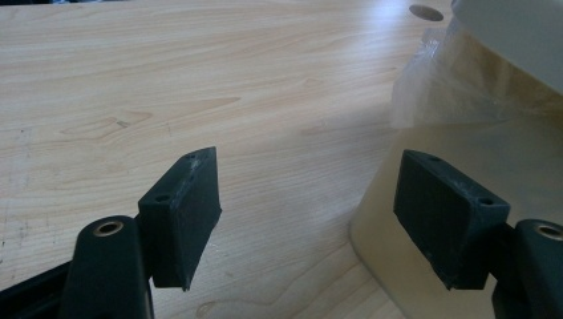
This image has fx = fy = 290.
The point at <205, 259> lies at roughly 16.2 centimetres from the camera.
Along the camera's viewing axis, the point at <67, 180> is 18.2 centimetres out.
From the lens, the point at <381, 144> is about 23.6 centimetres away.
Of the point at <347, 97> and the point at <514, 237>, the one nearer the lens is the point at <514, 237>.
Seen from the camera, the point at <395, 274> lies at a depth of 15.3 centimetres.
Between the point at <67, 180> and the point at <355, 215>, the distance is 18.4 centimetres.
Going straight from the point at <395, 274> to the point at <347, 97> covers 16.5 centimetres.
